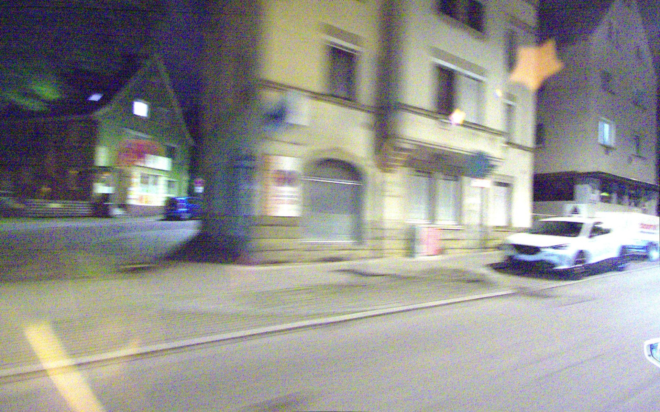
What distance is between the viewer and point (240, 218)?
10.5 meters

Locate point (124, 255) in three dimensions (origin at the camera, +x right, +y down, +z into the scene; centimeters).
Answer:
(-531, 117, 864)

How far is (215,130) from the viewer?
1341cm

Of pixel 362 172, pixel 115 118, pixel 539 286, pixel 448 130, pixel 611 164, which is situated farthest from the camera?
pixel 115 118

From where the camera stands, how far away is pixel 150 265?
7.78 m

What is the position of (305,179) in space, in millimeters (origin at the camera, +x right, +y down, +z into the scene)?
(-759, -789, 9489)

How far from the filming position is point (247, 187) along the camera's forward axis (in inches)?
385

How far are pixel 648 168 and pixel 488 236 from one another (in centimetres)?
1689

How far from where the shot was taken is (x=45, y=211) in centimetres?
2402

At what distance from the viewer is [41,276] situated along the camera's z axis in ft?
22.2

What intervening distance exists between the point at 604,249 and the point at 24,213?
90.0 feet

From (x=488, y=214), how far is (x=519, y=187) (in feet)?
7.67

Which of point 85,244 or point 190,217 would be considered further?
point 190,217

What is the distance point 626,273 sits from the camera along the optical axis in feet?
29.2

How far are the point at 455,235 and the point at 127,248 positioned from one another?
35.2ft

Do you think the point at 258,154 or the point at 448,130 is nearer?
the point at 258,154

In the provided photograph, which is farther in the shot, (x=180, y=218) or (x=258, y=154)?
(x=180, y=218)

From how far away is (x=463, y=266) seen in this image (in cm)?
921

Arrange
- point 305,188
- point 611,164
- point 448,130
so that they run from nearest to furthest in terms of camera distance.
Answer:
point 305,188 < point 448,130 < point 611,164

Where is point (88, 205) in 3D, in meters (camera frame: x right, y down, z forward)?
(-16.81, -0.23, 23.30)

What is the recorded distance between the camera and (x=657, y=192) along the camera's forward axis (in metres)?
23.9

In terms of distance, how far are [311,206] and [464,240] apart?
20.7ft

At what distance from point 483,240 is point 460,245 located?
126 centimetres
